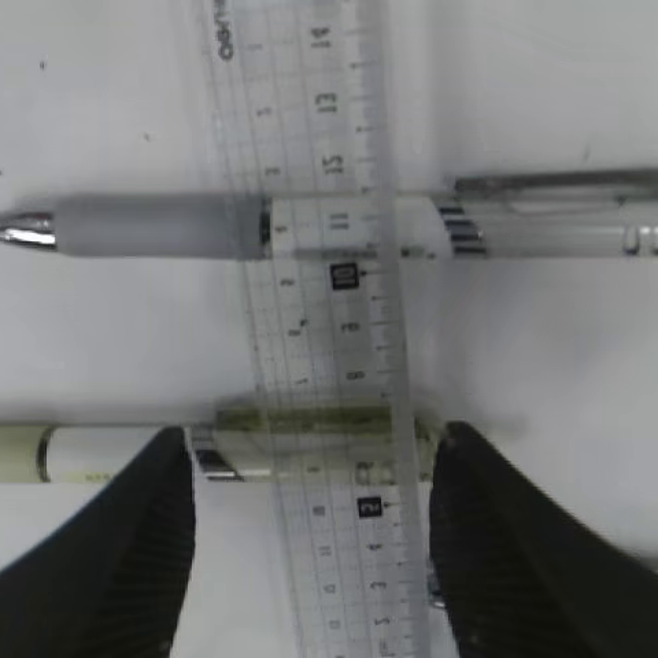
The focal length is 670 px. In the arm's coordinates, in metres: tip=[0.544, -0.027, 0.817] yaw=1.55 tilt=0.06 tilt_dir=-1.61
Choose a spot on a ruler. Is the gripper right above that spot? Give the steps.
Ruler: pixel (294, 71)
Going straight down, the gripper lands at: (311, 396)
Gap right in the picture ≈ -0.003 m
Gap up in the picture ≈ 0.062 m
Picture right, in the arm's axes = (cos(yaw), sin(yaw)) = (cos(1.55), sin(1.55)) = (0.021, 1.000)
Picture up, in the arm's axes = (-sin(yaw), cos(yaw)) = (-1.000, 0.021)
Move = gap right · picture right + gap up · picture up = -0.003 · (0.021, 1.000) + 0.062 · (-1.000, 0.021) = (-0.062, -0.002) m
Target = tip + move = (0.544, -0.027) + (-0.062, -0.002) = (0.482, -0.029) m
Distance to move = √((-0.062)² + (-0.002)²) = 0.062 m
Lined up (within 0.02 m)? 0.062 ≥ 0.02, so no
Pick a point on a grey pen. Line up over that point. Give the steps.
Grey pen: pixel (623, 211)
Going straight down, the gripper lands at: (311, 396)
Gap right in the picture ≈ 0.056 m
Gap up in the picture ≈ 0.038 m
Picture right, in the arm's axes = (cos(yaw), sin(yaw)) = (cos(1.55), sin(1.55)) = (0.021, 1.000)
Picture up, in the arm's axes = (-sin(yaw), cos(yaw)) = (-1.000, 0.021)
Move = gap right · picture right + gap up · picture up = 0.056 · (0.021, 1.000) + 0.038 · (-1.000, 0.021) = (-0.037, 0.057) m
Target = tip + move = (0.544, -0.027) + (-0.037, 0.057) = (0.507, 0.030) m
Distance to move = √((-0.037)² + 0.057²) = 0.068 m
Lined up already (within 0.02 m)? 0.068 ≥ 0.02, so no
